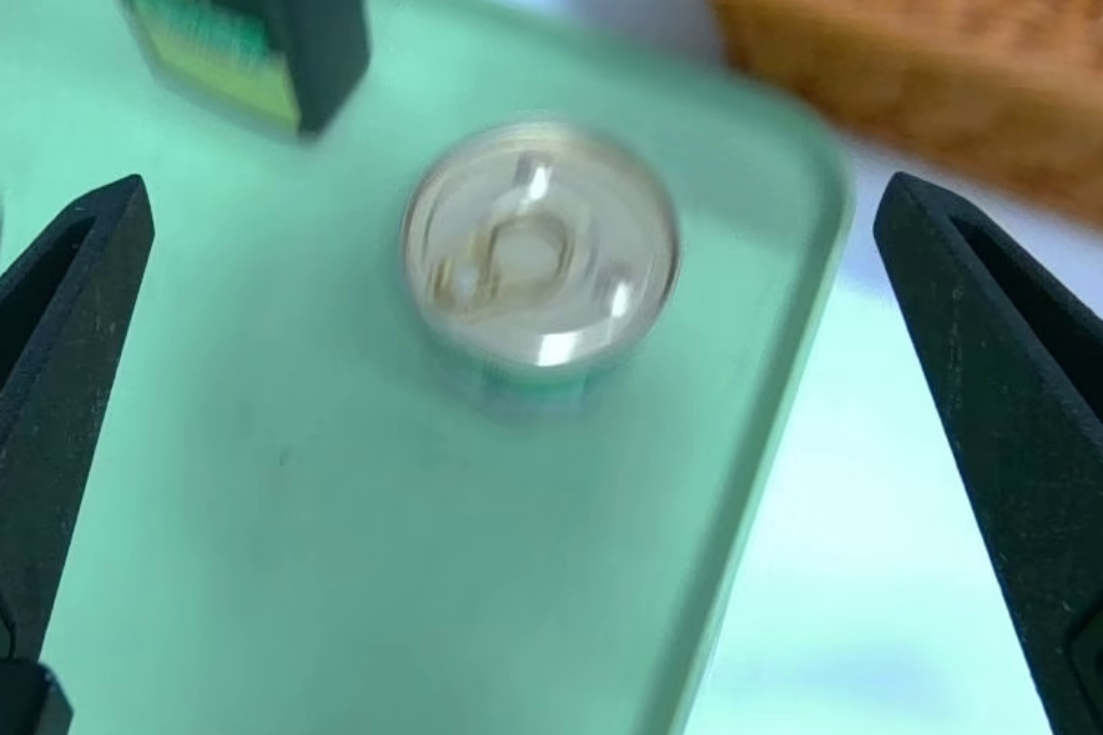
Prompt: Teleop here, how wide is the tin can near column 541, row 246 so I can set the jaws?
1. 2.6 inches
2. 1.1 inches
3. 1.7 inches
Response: 1. 2.6 inches

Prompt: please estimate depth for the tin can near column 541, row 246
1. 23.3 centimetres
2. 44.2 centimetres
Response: 1. 23.3 centimetres

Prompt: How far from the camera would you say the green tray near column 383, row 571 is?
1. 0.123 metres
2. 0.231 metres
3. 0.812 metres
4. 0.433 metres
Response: 2. 0.231 metres

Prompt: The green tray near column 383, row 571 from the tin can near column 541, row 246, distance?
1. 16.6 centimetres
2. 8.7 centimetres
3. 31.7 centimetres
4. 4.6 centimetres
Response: 2. 8.7 centimetres

